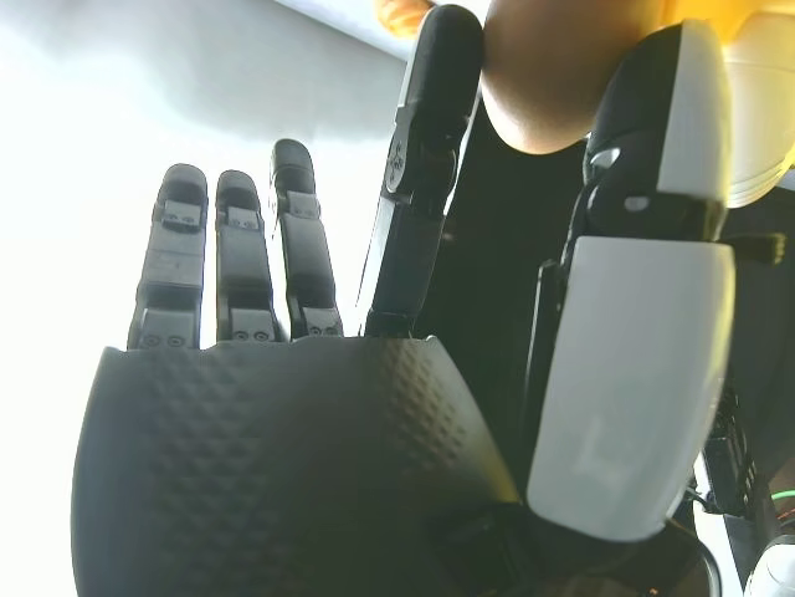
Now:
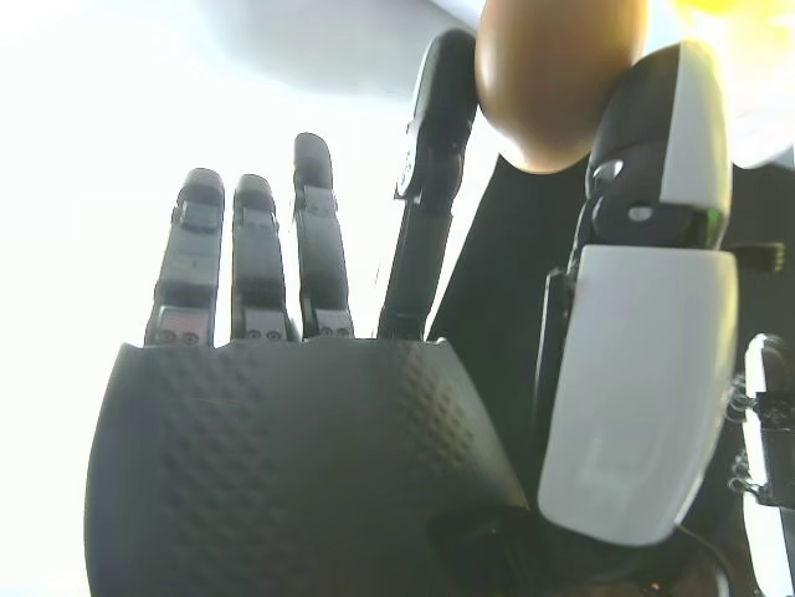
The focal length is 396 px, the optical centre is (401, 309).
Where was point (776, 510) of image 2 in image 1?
[721, 517]
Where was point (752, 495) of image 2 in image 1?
[699, 504]
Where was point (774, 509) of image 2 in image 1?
[719, 516]
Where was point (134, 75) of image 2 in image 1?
[79, 138]
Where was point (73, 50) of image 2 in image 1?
[17, 121]
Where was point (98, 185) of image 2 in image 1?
[51, 244]
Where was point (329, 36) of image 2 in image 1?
[272, 83]
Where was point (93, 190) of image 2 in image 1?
[46, 249]
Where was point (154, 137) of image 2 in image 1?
[104, 194]
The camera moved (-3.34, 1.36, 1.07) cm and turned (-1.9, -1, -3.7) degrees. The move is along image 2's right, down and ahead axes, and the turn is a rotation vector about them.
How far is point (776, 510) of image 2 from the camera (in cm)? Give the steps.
In image 1: (721, 517)
Lens distortion: too large to triangulate
Estimated depth ≈ 23.8 cm
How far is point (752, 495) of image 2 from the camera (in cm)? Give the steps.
In image 1: (699, 504)
Lens distortion: too large to triangulate
Estimated depth ≈ 25.5 cm
